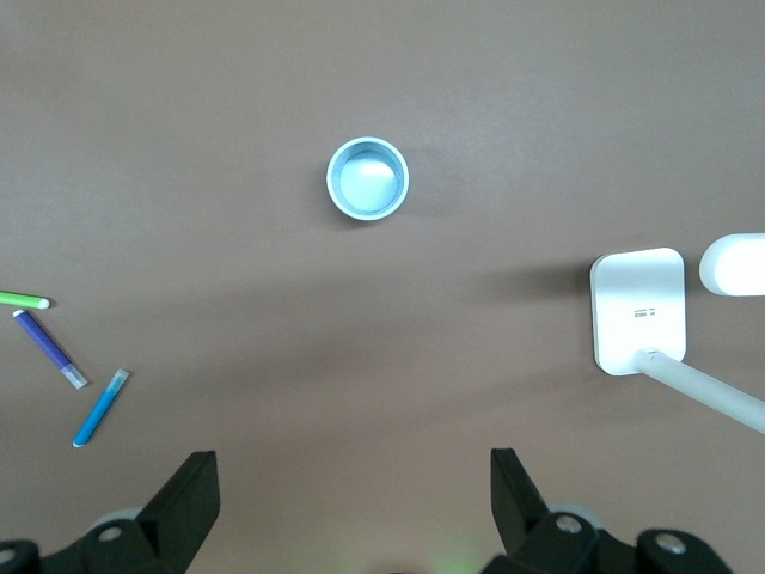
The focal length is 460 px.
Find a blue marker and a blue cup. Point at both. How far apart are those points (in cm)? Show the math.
Blue marker: pixel (97, 415), depth ≈ 64.5 cm
Blue cup: pixel (367, 172), depth ≈ 58.8 cm
Offset across the image ≈ 50.2 cm
Depth offset = 64.5 - 58.8 = 5.7 cm
Total distance = sqrt(offset across the image^2 + depth offset^2) = sqrt(50.2^2 + 5.7^2) = 50.5 cm
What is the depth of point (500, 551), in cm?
69.2
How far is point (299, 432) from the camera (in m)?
0.660
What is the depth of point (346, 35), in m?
0.569
